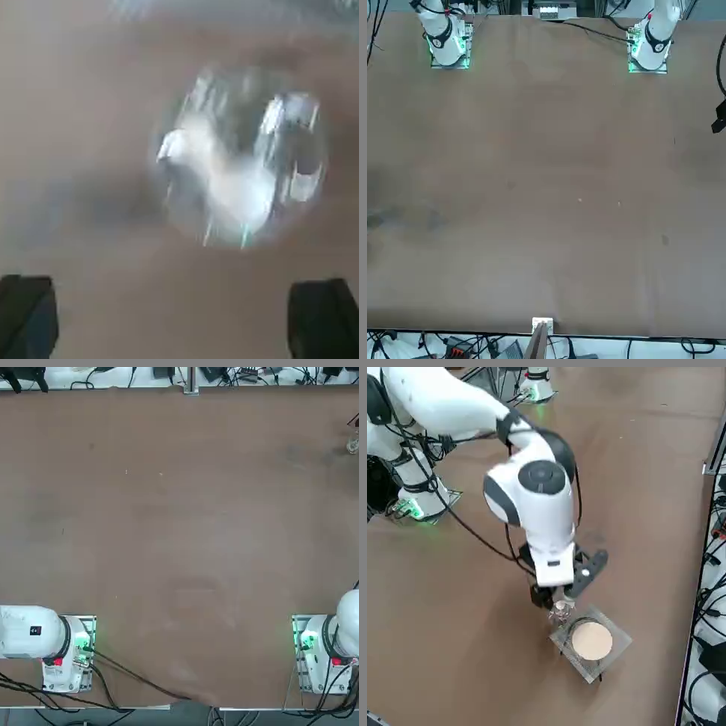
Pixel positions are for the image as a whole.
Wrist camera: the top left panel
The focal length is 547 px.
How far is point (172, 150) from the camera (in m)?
0.282
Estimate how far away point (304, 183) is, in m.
0.282
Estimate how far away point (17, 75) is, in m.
0.279
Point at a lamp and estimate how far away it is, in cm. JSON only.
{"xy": [241, 151], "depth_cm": 28.0}
